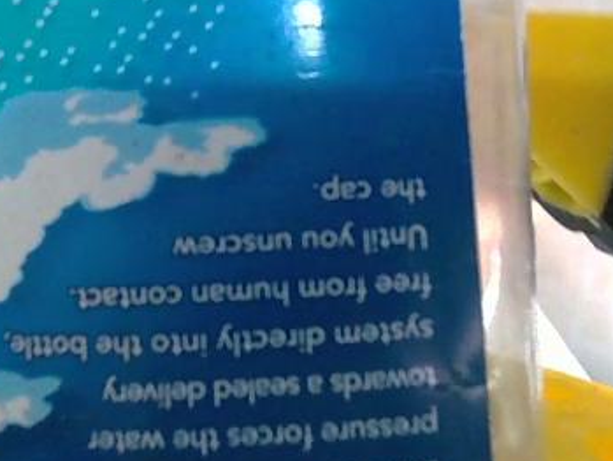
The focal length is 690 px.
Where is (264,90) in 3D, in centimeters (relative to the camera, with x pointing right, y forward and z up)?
(-0.3, 4.9, 1.0)

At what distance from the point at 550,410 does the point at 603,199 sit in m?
0.119

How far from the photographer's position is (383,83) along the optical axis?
0.051 m

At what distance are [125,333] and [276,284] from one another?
0.037ft

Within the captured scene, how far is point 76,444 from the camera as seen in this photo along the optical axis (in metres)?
0.048

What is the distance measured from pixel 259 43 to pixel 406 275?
0.78 inches

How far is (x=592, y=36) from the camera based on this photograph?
180 millimetres

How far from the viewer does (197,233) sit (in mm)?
49

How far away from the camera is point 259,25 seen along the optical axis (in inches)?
1.92

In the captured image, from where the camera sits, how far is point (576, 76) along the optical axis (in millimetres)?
180

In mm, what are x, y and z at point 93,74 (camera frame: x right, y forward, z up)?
(-15, 48, 11)

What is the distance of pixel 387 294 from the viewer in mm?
51

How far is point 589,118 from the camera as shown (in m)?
0.181

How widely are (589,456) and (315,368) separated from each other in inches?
1.38

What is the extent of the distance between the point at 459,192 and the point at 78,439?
3.3cm

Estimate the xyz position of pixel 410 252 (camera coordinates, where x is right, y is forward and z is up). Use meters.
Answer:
(0.007, 0.051, -0.002)

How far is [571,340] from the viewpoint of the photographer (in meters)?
0.652

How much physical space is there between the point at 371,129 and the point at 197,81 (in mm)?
13
